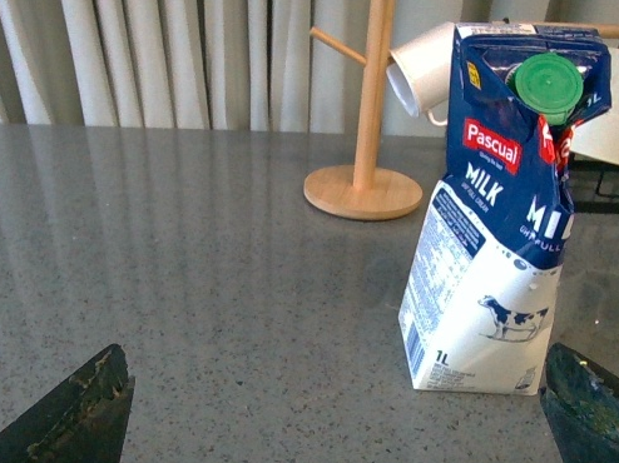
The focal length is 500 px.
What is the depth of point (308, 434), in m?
0.265
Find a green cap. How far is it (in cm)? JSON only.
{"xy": [549, 83], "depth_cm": 21.9}
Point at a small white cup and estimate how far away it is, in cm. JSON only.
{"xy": [610, 135], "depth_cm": 47.2}
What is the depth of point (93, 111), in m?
0.741
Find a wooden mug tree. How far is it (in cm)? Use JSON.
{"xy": [360, 192], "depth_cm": 52.7}
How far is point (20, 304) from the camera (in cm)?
35.6
